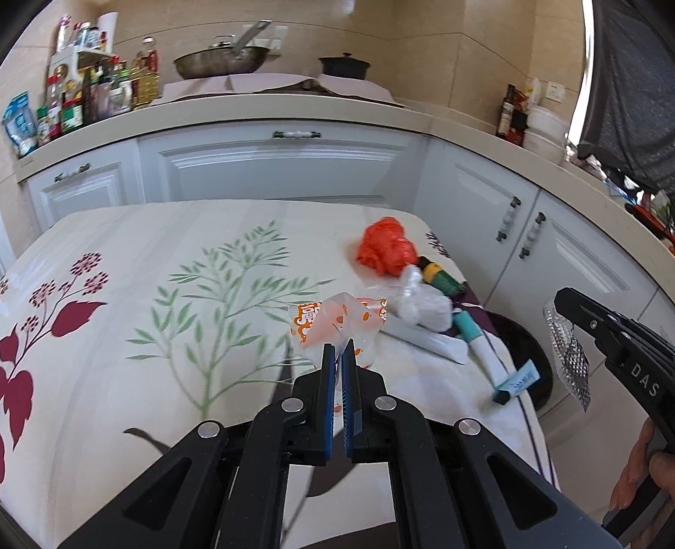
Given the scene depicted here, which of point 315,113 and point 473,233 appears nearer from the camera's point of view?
point 315,113

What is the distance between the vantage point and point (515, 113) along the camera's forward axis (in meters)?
0.695

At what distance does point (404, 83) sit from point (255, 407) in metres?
1.198

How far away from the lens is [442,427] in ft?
0.226

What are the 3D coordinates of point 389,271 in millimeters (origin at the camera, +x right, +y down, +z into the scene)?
(56, -3, 283)

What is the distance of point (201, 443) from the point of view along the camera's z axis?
0.056 m

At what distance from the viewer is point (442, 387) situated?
0.613ft

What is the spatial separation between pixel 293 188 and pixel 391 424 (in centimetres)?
67.5

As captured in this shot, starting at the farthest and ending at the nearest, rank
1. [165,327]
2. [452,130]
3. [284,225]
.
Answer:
[452,130] → [284,225] → [165,327]

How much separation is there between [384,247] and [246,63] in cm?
72.6

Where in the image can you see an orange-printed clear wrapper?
[334, 324]

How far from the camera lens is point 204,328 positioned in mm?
204

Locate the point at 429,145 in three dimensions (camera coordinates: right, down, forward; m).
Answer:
(0.282, -0.401, 0.729)

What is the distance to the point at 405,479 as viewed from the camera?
47 millimetres

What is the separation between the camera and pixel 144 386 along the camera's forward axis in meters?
0.149

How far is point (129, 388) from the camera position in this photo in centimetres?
14.4

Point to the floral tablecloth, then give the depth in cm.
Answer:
(159,297), 22.2 cm

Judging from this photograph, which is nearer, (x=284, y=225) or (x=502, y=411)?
(x=502, y=411)

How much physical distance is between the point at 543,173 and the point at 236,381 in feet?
2.002
